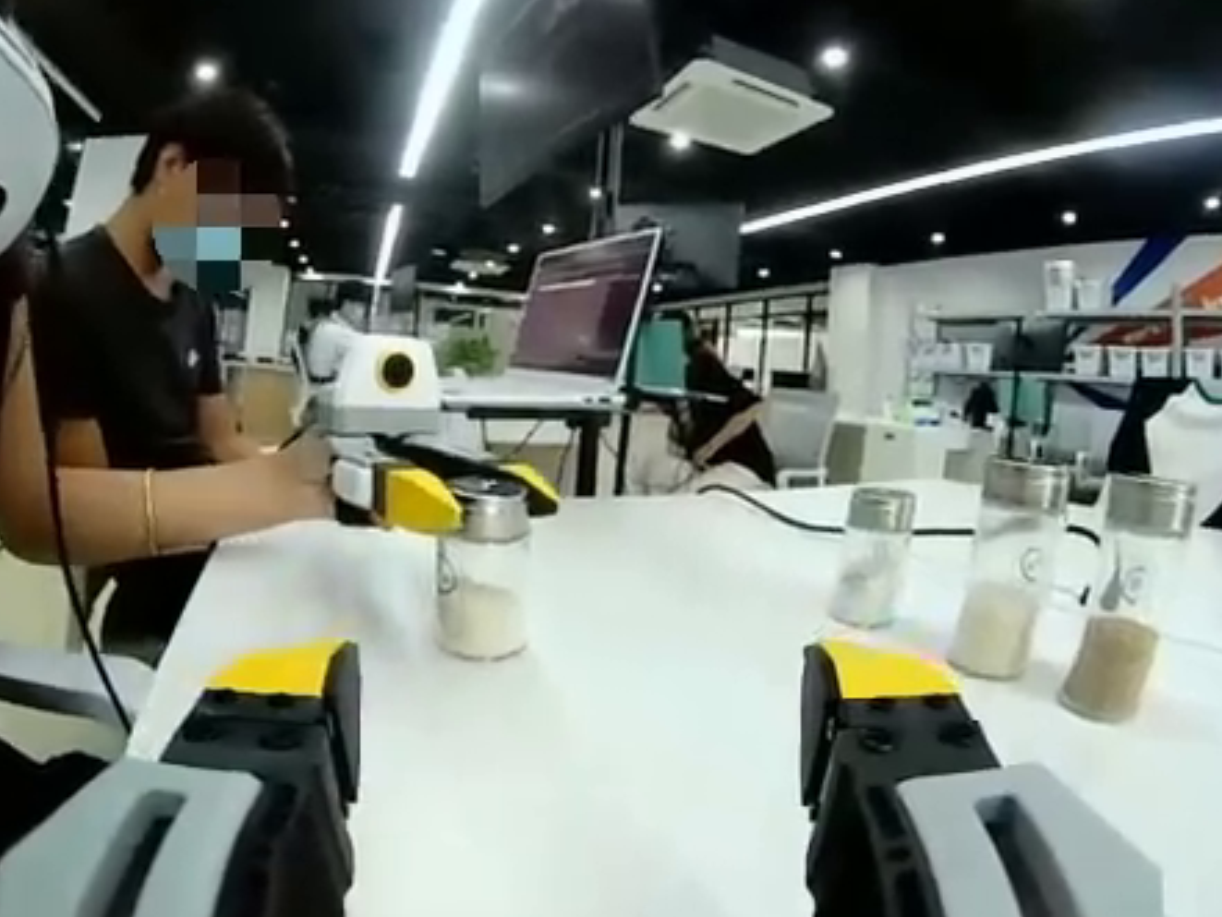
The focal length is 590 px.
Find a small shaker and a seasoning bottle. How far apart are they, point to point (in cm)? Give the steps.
Small shaker: pixel (486, 555), depth ≈ 26.2 cm
Seasoning bottle: pixel (1021, 519), depth ≈ 23.7 cm
Difference across the image ≈ 27.4 cm
Depth difference = 26.2 − 23.7 = 2.5 cm
Total distance = √(difference across the image² + depth difference²) = √(27.4² + 2.5²) = 27.5 cm
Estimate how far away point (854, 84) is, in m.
3.01
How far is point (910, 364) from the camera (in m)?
5.10
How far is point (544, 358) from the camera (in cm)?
94.9
